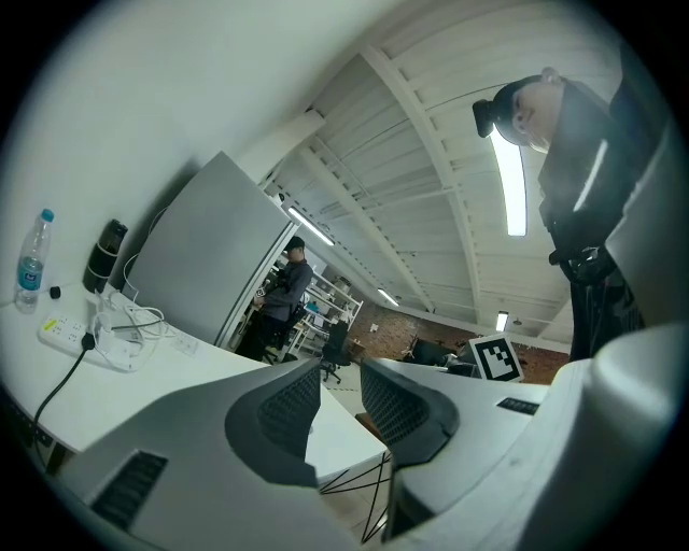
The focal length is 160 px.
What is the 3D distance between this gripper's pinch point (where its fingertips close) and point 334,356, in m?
3.353

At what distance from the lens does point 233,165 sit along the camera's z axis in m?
0.569

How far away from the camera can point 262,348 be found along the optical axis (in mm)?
1381

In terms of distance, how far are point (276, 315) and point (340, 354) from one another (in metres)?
2.197

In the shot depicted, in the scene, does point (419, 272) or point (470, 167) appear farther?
point (419, 272)

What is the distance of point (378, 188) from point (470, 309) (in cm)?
379.7

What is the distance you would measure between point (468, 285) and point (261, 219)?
3.691m

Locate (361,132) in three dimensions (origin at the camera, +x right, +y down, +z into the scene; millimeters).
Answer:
(182, -1579, 1466)

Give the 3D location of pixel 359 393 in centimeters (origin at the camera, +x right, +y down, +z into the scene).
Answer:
(29.1, 242.2, 288.4)

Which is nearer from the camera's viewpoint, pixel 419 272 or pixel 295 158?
pixel 295 158

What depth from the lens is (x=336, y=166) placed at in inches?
81.30

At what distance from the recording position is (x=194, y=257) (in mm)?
547

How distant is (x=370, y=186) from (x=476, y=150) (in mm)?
1390

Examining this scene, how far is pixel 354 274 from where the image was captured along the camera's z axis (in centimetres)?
478.3

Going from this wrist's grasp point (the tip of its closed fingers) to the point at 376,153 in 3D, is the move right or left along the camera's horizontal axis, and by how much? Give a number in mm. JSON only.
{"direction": "right", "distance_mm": 360}

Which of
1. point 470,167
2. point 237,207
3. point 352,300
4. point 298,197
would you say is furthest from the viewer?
point 352,300

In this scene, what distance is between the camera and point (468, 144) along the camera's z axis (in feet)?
3.363

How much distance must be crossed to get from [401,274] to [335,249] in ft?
5.914

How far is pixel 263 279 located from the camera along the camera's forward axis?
779 mm

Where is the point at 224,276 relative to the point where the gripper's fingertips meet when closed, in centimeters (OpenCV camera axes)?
(-56.5, -4.8, 54.5)

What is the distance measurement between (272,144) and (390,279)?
13.731ft

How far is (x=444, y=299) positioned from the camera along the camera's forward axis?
3985 millimetres

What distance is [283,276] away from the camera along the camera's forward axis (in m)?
1.569

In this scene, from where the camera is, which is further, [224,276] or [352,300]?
[352,300]

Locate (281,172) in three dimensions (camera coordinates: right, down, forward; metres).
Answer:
(-1.198, -1.941, 2.682)

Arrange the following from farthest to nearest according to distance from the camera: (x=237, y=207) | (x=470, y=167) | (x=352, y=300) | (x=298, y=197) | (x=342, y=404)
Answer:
(x=352, y=300)
(x=298, y=197)
(x=342, y=404)
(x=470, y=167)
(x=237, y=207)

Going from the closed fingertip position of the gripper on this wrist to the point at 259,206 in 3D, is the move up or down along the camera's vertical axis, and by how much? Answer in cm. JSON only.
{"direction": "up", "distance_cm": 39.0}
